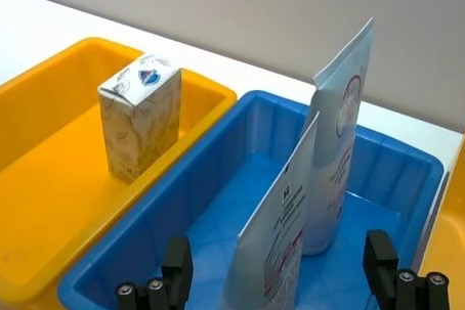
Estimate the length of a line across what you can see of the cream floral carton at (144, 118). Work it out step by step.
Real size ~ 6.7 cm
Edge pixels: (101, 118), (179, 118)
Size in pixels = 179 - 101 = 78 px
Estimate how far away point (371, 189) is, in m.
0.37
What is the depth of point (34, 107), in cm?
37.3
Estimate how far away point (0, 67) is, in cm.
48.8
